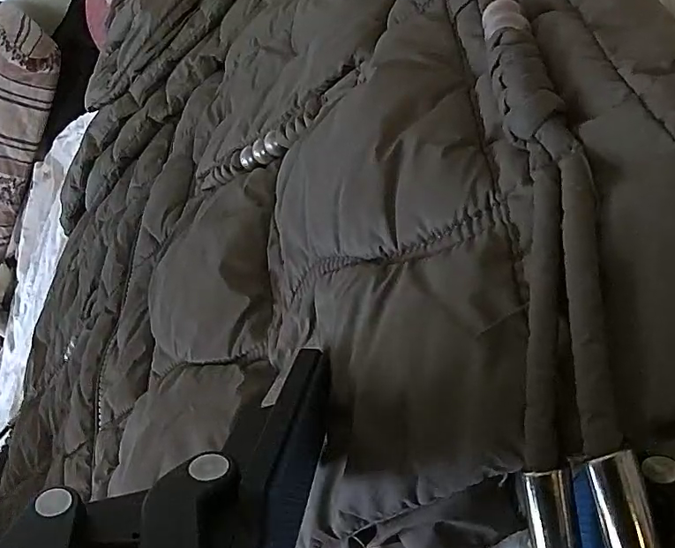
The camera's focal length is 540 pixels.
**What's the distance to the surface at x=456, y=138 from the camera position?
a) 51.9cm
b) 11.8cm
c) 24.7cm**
b

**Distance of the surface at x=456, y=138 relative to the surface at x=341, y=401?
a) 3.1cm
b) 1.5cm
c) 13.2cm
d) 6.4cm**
d

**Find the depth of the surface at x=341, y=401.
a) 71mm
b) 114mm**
b

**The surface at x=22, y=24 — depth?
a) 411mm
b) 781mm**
b

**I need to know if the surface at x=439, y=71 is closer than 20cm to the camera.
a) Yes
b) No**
a

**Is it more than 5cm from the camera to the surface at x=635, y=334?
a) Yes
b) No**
a

